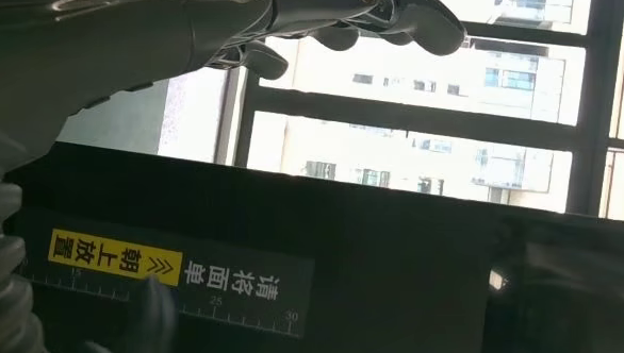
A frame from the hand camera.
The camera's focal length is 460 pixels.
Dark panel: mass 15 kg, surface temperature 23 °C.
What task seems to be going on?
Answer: A robot seems to be holding its hands near a dark surface with a scale, but the exact task isn't clear.
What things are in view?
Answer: There are robot hands, a dark panel with a printed scale and a yellow label, and a window with buildings outside.
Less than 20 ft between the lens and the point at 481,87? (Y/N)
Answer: Y
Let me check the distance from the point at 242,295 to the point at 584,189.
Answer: 9.2 ft
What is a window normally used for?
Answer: A window lets in daylight and lets people see outside.
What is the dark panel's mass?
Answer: The dark panel's mass is 15 kg.
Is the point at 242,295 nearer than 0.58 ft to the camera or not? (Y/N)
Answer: N
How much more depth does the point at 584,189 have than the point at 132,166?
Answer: 7.4 ft
